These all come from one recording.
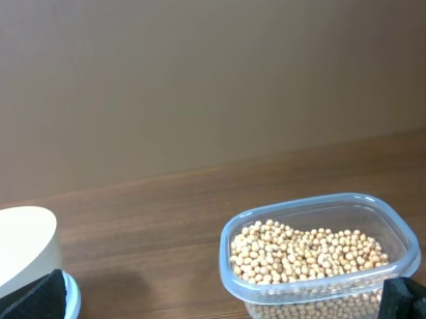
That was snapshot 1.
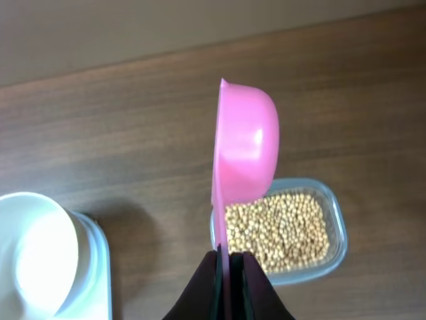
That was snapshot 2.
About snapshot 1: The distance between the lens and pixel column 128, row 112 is 60.2 centimetres.
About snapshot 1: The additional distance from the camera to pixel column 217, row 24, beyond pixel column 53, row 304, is 45.1 centimetres.
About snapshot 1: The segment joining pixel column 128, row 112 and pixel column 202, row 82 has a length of 14.2 centimetres.
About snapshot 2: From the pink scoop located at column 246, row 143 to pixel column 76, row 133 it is 46.9 centimetres.
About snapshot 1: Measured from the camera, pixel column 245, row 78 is 57.6 centimetres away.
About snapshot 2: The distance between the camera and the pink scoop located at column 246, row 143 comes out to 11.6 centimetres.
